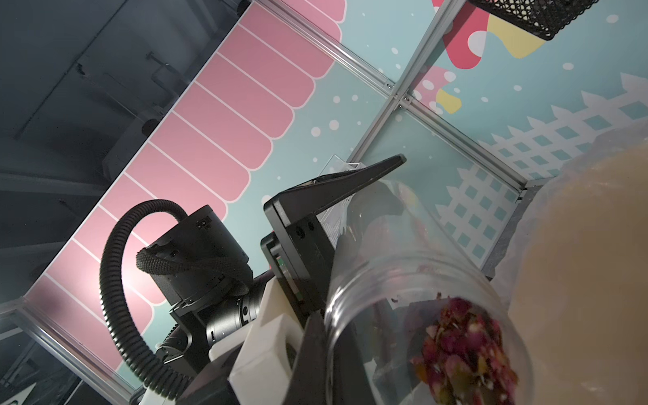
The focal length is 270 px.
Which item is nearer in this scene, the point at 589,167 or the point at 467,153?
the point at 589,167

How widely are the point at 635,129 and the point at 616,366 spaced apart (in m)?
0.137

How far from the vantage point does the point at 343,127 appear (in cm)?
77.8

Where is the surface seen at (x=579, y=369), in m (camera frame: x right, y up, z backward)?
(0.145, -0.087, -0.156)

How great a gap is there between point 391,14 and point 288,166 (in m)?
0.435

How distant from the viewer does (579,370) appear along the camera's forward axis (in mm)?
156

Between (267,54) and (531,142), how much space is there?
0.732 meters

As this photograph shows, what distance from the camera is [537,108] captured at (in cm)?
52.2

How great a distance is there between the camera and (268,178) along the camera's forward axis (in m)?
0.777

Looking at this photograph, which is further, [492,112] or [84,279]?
[84,279]

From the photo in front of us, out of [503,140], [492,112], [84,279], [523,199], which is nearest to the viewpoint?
[492,112]

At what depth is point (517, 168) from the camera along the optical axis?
72.7cm

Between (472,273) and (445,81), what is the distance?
2.139ft

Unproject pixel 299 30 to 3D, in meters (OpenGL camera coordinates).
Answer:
(-0.073, 0.479, -0.773)

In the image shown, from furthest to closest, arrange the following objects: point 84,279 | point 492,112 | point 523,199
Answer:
point 84,279
point 523,199
point 492,112

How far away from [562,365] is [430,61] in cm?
59.8

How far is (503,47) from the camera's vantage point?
0.459 metres

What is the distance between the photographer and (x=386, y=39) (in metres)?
0.631

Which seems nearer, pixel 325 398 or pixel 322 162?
pixel 325 398

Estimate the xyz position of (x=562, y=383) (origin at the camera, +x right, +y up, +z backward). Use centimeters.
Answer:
(13.1, -9.2, -15.3)

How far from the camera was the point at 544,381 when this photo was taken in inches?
6.10

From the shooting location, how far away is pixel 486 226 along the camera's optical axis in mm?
774

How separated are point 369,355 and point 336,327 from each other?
30 mm
